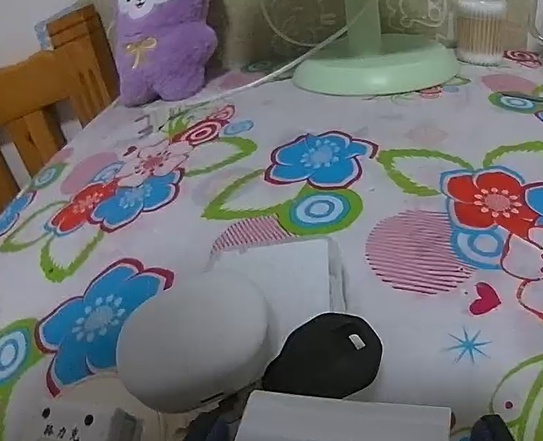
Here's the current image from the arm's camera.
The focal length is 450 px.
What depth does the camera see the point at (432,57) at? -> 40.6 centimetres
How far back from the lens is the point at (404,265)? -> 20.6 centimetres
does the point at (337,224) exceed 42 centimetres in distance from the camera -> no
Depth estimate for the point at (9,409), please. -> 18.9 centimetres
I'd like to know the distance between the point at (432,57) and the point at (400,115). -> 11.2 centimetres
